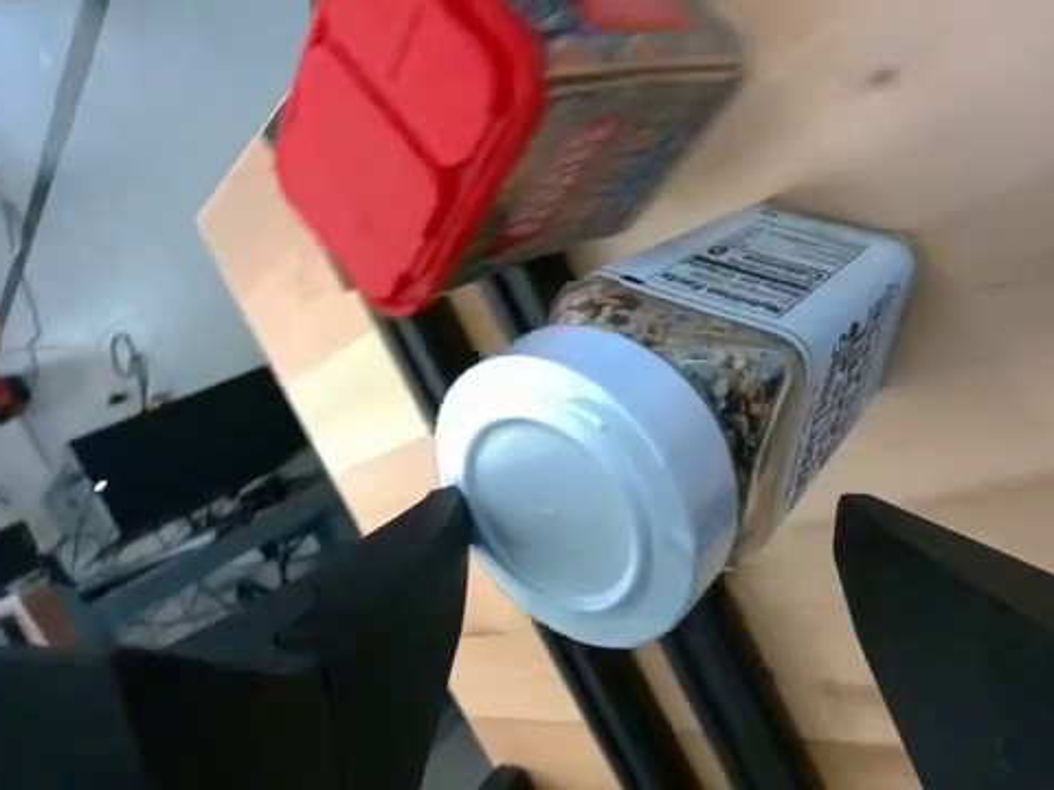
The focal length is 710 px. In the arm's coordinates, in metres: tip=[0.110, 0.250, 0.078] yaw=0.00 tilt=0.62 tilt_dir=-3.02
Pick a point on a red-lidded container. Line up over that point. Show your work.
Red-lidded container: pixel (490, 121)
Going straight down, the gripper lands at: (638, 525)
Offset right in the image: about -0.031 m
Offset up in the image: about 0.057 m
Image right, in the arm's axes = (cos(yaw), sin(yaw)) = (cos(0.00), sin(0.00)) = (1.000, 0.000)
Image up, in the arm's axes = (-sin(yaw), cos(yaw)) = (0.000, 1.000)
Move = offset right * image right + offset up * image up = -0.031 * (1.000, 0.000) + 0.057 * (0.000, 1.000) = (-0.031, 0.057) m
Goal = tip + move = (0.110, 0.250) + (-0.031, 0.057) = (0.079, 0.307) m
Distance to move = sqrt((-0.031)^2 + 0.057^2) = 0.065 m
Lined up already (within 0.02 m)? 0.065 >= 0.02, so no
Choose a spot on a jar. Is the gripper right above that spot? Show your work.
Jar: pixel (637, 437)
Going straight down, the gripper lands at: (638, 525)
Offset right in the image: about 0.007 m
Offset up in the image: about 0.023 m
Image right, in the arm's axes = (cos(yaw), sin(yaw)) = (cos(0.00), sin(0.00)) = (1.000, 0.000)
Image up, in the arm's axes = (-sin(yaw), cos(yaw)) = (0.000, 1.000)
Move = offset right * image right + offset up * image up = 0.007 * (1.000, 0.000) + 0.023 * (0.000, 1.000) = (0.007, 0.023) m
Goal = tip + move = (0.110, 0.250) + (0.007, 0.023) = (0.117, 0.273) m
Distance to move = sqrt(0.007^2 + 0.023^2) = 0.024 m
Lined up (within 0.02 m)? 0.024 >= 0.02, so no
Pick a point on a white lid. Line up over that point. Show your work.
White lid: pixel (578, 435)
Going straight down, the gripper lands at: (638, 525)
Offset right in the image: about 0.000 m
Offset up in the image: about 0.022 m
Image right, in the arm's axes = (cos(yaw), sin(yaw)) = (cos(0.00), sin(0.00)) = (1.000, 0.000)
Image up, in the arm's axes = (-sin(yaw), cos(yaw)) = (0.000, 1.000)
Move = offset right * image right + offset up * image up = 0.000 * (1.000, 0.000) + 0.022 * (0.000, 1.000) = (0.000, 0.022) m
Goal = tip + move = (0.110, 0.250) + (0.000, 0.022) = (0.110, 0.272) m
Distance to move = sqrt(0.000^2 + 0.022^2) = 0.022 m
Lined up already (within 0.02 m)? 0.022 >= 0.02, so no
